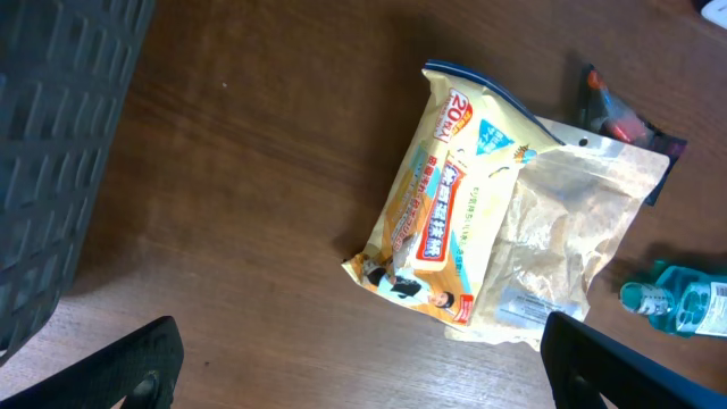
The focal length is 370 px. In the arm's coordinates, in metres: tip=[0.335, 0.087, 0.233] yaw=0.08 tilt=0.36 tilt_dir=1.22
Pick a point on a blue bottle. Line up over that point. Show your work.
Blue bottle: pixel (683, 301)
Where the gripper would land: (322, 206)
Error right in the picture ~ 0.360 m
Error up in the picture ~ -0.095 m
Picture right, in the arm's axes = (cos(yaw), sin(yaw)) = (cos(0.08), sin(0.08)) = (0.997, 0.080)
Picture up, in the arm's axes = (-sin(yaw), cos(yaw)) = (-0.080, 0.997)
Move = error right * picture right + error up * picture up = 0.360 * (0.997, 0.080) + (-0.095) * (-0.080, 0.997) = (0.367, -0.066) m
New position = tip + move = (0.335, 0.087) + (0.367, -0.066) = (0.702, 0.021) m
Distance to move = sqrt(0.367**2 + (-0.066)**2) = 0.373 m
Already lined up (within 0.02 m)? 0.373 >= 0.02, so no
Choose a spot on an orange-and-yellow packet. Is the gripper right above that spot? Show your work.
Orange-and-yellow packet: pixel (420, 265)
Where the gripper would land: (322, 206)
Error right in the picture ~ 0.077 m
Error up in the picture ~ -0.041 m
Picture right, in the arm's axes = (cos(yaw), sin(yaw)) = (cos(0.08), sin(0.08)) = (0.997, 0.080)
Picture up, in the arm's axes = (-sin(yaw), cos(yaw)) = (-0.080, 0.997)
Move = error right * picture right + error up * picture up = 0.077 * (0.997, 0.080) + (-0.041) * (-0.080, 0.997) = (0.080, -0.035) m
New position = tip + move = (0.335, 0.087) + (0.080, -0.035) = (0.415, 0.052) m
Distance to move = sqrt(0.080**2 + (-0.035)**2) = 0.087 m
Lined up (within 0.02 m)? 0.087 >= 0.02, so no
